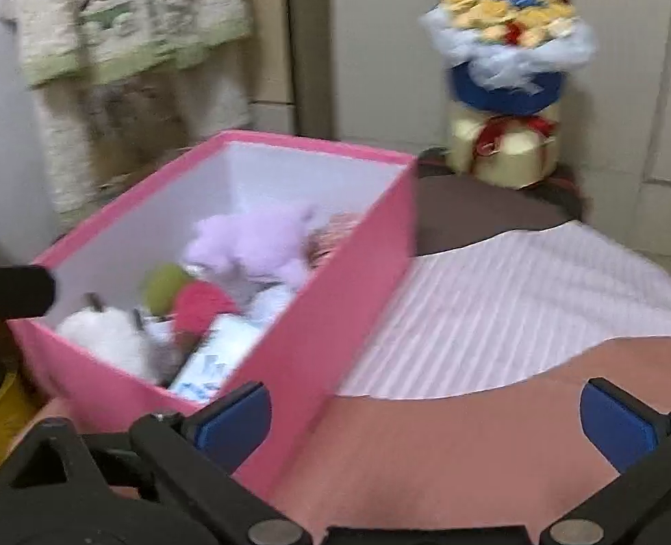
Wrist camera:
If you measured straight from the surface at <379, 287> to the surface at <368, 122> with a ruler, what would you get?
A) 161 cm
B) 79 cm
B)
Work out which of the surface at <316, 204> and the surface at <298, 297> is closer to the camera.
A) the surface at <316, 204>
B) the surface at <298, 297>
B)
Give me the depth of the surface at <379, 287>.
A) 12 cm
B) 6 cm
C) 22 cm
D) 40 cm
D)
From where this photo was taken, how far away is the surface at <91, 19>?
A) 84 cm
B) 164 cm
A)
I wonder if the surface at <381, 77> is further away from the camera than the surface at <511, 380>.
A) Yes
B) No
A)
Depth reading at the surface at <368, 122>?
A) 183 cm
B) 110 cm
B)
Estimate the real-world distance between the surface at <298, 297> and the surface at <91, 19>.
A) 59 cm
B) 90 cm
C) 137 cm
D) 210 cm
B)
